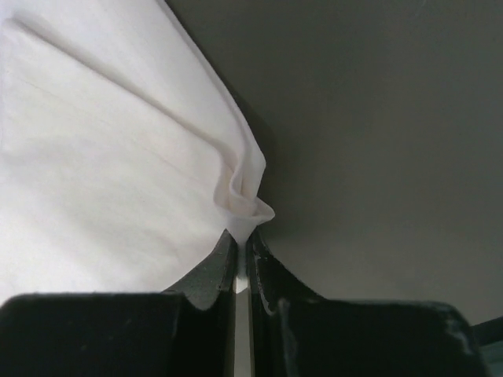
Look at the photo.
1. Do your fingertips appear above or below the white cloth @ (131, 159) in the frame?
below
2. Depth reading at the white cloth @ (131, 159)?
14 cm
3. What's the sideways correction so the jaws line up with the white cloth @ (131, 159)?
left by 5 cm
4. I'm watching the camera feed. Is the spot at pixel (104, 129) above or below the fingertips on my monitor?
above
